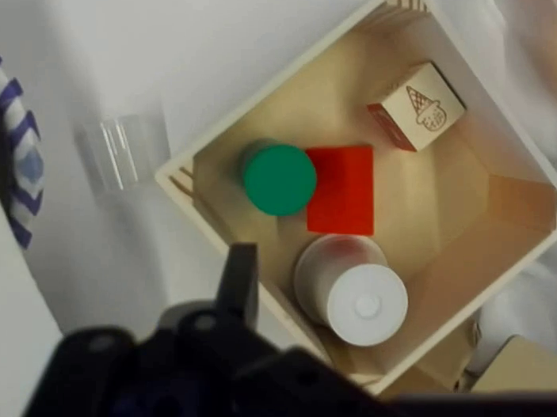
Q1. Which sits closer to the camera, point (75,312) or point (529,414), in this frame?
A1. point (529,414)

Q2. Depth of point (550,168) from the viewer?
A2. 25 centimeters

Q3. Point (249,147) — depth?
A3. 29 centimeters

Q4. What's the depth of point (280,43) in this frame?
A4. 29 centimeters

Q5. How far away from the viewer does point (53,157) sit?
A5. 28 centimeters

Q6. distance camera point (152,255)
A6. 30 centimeters

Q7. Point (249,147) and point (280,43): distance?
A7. 5 centimeters

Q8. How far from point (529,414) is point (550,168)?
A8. 18 centimeters

